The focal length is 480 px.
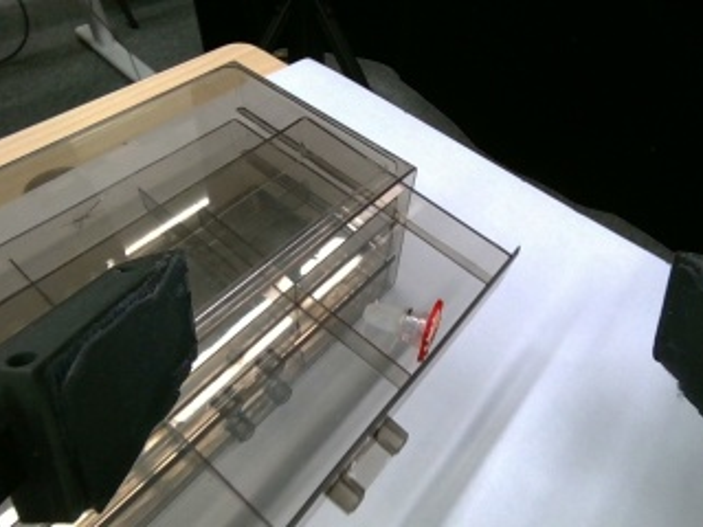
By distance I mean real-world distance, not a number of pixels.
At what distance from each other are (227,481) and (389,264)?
141 millimetres

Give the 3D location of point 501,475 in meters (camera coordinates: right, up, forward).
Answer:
(0.079, -0.111, 0.242)

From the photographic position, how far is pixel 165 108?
258 millimetres

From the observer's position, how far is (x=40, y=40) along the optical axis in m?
1.561

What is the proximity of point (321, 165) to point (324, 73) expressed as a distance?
9.23 inches

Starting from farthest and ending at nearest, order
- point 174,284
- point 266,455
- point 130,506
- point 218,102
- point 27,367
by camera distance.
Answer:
point 218,102 → point 266,455 → point 130,506 → point 174,284 → point 27,367

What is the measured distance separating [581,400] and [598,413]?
1.2cm

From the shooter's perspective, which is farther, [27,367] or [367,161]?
[367,161]

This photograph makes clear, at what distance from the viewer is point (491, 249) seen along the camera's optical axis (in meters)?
0.217

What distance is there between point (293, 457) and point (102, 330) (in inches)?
7.76

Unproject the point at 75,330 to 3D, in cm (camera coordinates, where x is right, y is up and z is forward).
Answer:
(-3.6, -0.9, 6.6)

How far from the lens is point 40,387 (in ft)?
0.191

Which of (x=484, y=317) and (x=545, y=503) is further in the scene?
(x=484, y=317)

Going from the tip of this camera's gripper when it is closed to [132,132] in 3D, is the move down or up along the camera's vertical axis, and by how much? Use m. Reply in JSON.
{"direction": "up", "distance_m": 0.074}

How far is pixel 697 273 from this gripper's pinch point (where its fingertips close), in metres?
0.052

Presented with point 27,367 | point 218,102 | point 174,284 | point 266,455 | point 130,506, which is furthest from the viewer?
point 218,102

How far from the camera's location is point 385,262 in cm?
26.9

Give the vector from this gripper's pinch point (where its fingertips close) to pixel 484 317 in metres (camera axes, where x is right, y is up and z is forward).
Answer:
(0.066, -0.028, 0.190)

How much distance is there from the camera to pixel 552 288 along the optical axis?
318 mm

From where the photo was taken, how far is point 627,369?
0.924ft

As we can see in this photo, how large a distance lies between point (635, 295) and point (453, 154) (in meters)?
0.179

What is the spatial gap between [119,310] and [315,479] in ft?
0.637

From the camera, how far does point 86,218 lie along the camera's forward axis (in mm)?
255

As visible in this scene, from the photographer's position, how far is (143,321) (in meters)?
0.078

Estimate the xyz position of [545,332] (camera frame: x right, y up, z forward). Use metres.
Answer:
(0.125, -0.045, 0.296)

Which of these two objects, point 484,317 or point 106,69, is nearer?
point 484,317

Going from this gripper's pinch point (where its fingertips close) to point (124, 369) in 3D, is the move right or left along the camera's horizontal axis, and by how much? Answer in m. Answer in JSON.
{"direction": "left", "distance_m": 0.053}
